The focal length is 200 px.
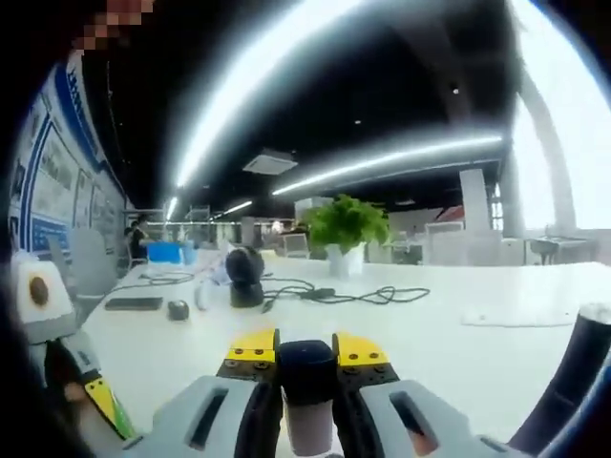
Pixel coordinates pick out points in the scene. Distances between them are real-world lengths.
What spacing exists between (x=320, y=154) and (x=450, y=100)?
251.9cm

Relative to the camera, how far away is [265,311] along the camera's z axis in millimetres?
397

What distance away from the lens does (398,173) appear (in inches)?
162.72

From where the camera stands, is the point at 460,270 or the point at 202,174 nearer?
the point at 460,270

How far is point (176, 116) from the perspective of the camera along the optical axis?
6.348ft

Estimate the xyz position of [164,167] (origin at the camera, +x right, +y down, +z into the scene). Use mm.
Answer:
(-3171, -1431, 3189)

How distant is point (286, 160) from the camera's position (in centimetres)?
364.1

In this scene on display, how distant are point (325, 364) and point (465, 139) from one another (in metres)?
3.986

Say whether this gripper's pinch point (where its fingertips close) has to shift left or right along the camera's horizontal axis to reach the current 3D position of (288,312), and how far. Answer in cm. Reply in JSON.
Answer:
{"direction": "left", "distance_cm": 6.7}

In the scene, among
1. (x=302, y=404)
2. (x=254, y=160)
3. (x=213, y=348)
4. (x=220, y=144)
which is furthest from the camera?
(x=254, y=160)

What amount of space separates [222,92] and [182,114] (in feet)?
2.548

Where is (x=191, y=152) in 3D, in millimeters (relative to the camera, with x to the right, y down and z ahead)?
(-2244, -1506, 2918)

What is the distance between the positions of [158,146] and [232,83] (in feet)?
6.626

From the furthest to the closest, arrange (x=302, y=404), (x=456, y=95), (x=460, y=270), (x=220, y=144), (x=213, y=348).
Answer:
(x=220, y=144) → (x=456, y=95) → (x=460, y=270) → (x=213, y=348) → (x=302, y=404)

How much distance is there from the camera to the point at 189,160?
3.193 m

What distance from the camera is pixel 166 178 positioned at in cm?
367.7

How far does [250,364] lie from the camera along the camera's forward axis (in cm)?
6.8

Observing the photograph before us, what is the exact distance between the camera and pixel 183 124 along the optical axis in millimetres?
2148

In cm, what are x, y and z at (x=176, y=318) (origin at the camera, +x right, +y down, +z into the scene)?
(-27.3, 16.2, 30.2)

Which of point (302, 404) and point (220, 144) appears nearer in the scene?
point (302, 404)

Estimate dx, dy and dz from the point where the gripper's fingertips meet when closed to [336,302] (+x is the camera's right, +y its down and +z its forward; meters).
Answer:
(0.036, 0.100, 0.319)

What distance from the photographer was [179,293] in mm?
480

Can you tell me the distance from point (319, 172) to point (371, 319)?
433.2 cm

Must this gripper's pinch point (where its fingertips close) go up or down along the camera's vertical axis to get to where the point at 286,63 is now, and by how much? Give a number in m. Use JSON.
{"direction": "up", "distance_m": 1.838}

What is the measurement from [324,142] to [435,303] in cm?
336.6

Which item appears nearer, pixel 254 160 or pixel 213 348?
pixel 213 348

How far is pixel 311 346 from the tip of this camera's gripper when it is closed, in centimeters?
4.3
